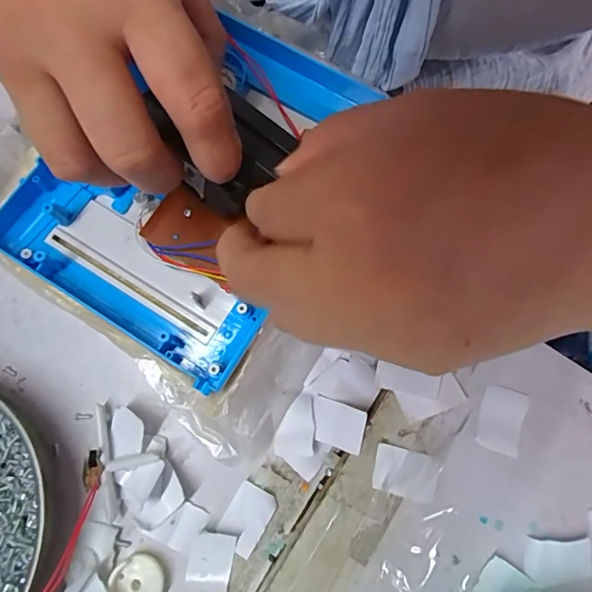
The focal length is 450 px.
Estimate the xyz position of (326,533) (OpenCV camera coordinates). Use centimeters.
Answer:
(1.3, 10.5, 20.4)

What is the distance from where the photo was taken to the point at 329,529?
0.671ft

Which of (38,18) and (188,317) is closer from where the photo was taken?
(38,18)

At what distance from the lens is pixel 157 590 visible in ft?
0.674

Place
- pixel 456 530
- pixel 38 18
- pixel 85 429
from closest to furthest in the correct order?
1. pixel 38 18
2. pixel 456 530
3. pixel 85 429

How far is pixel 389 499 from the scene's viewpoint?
20.7 centimetres

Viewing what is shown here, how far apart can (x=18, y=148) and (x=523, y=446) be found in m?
0.307

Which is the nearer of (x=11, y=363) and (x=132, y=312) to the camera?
(x=132, y=312)

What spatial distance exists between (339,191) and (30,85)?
108mm

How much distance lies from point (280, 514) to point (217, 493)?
3.2cm

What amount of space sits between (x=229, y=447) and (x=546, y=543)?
146mm

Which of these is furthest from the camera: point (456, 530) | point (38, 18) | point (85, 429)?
point (85, 429)

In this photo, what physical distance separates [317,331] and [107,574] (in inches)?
6.39

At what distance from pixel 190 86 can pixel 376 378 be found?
0.152m

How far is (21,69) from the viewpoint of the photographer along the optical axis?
13.7 cm

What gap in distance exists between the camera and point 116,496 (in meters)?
0.217

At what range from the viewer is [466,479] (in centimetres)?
20.9

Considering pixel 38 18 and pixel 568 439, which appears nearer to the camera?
pixel 38 18

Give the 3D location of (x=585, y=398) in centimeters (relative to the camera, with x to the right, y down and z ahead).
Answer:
(14.1, 4.9, 22.0)

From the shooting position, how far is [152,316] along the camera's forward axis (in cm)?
20.8

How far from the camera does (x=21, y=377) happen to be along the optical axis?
0.231 m

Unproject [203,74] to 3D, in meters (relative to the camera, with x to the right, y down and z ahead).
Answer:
(-0.029, -0.070, 0.138)

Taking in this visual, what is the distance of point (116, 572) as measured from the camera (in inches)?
8.08
